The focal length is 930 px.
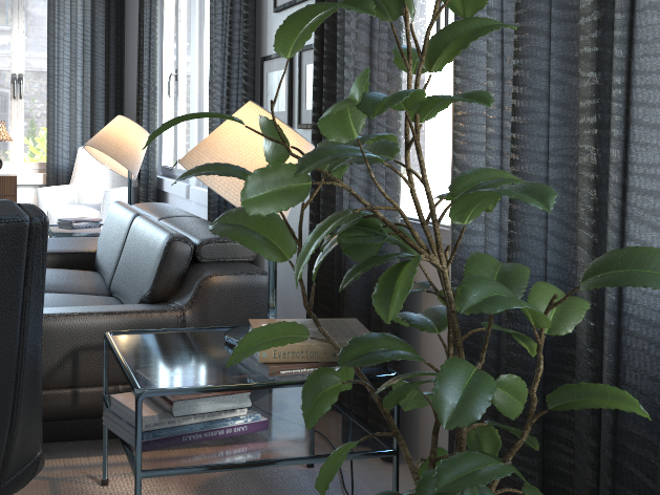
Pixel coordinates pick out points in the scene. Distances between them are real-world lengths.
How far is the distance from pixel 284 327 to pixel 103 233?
2674 millimetres

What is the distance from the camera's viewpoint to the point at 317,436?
2211 mm

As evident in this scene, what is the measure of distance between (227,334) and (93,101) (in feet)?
16.4

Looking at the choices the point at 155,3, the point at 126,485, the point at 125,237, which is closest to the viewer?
the point at 126,485

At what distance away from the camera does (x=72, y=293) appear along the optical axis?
3.50 metres

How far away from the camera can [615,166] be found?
1661 mm

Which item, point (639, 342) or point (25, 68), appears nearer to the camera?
point (639, 342)

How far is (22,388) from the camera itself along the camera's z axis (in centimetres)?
172

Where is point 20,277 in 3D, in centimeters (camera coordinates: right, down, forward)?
(-55, 5, 162)

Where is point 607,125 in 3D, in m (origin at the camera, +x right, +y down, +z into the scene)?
(0.51, -0.23, 1.75)

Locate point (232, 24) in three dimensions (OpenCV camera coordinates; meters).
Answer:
(-0.45, -1.04, 4.26)

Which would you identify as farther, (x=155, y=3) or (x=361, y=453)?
(x=155, y=3)

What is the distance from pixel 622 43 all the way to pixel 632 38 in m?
0.02

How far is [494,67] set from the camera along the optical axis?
2.08 m

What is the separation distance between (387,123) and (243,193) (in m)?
1.32

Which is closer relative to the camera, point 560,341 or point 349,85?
point 560,341

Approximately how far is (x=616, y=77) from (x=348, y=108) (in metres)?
0.61

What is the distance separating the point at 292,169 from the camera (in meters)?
1.41

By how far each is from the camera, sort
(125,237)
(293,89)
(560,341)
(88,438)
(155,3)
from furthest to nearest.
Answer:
(155,3), (293,89), (125,237), (88,438), (560,341)

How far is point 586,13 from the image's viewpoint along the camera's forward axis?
1786 mm

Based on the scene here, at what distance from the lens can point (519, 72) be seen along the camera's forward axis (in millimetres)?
1960

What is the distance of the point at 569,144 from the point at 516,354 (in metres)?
0.46

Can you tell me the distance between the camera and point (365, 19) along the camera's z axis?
2.71 metres
